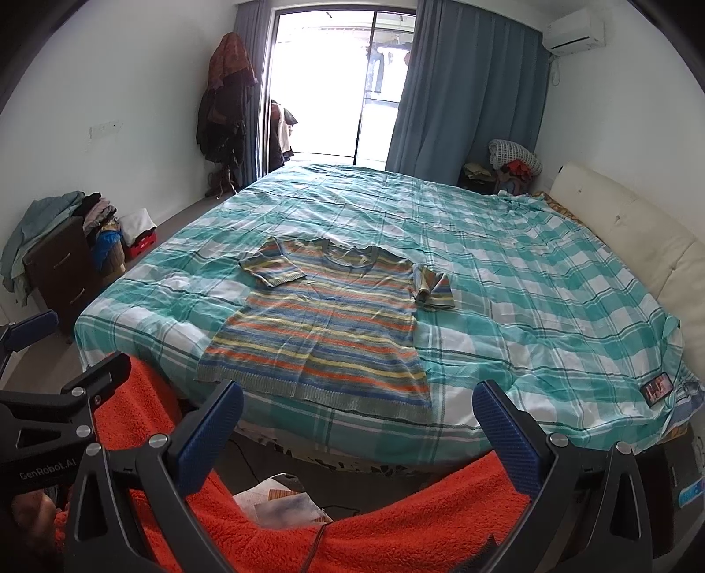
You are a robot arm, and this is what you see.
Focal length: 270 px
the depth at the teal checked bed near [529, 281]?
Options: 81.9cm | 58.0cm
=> 81.9cm
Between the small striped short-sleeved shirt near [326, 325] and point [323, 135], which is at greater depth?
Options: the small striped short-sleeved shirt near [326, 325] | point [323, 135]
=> point [323, 135]
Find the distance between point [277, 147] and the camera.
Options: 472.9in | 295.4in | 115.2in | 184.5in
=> 115.2in
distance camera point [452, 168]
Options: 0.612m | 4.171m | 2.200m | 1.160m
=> 2.200m
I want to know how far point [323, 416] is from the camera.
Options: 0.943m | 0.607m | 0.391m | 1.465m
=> 0.391m
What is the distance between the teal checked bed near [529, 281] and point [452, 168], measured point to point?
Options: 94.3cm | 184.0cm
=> 184.0cm
